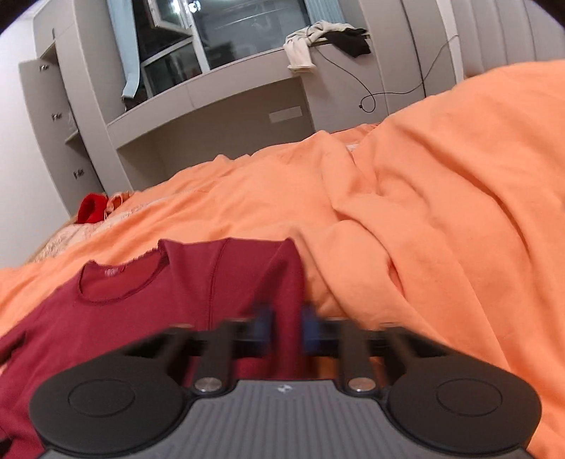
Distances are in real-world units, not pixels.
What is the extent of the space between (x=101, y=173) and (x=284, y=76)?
4.930ft

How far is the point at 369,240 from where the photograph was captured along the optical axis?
169 mm

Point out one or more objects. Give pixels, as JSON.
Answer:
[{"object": "small pale emblem", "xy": [284, 388]}]

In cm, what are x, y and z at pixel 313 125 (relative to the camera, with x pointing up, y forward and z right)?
(72.1, 145.1, 16.9)

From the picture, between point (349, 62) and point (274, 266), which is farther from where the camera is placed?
point (349, 62)

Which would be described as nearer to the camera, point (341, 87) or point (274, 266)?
point (274, 266)

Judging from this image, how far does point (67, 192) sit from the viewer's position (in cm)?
150.7

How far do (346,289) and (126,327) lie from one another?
0.20 meters

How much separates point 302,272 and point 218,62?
2396 mm

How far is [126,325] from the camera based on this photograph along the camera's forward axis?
20.9cm

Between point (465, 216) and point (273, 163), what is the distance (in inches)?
13.37

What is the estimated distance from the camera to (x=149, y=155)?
1893 millimetres

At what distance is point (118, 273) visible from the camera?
0.964 feet

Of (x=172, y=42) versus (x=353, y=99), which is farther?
(x=172, y=42)

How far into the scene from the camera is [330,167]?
12.14 inches

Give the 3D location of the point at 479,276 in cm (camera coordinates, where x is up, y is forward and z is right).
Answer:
(-2.0, 12.8, 12.0)

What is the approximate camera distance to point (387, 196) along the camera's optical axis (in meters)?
0.24

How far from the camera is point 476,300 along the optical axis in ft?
0.40
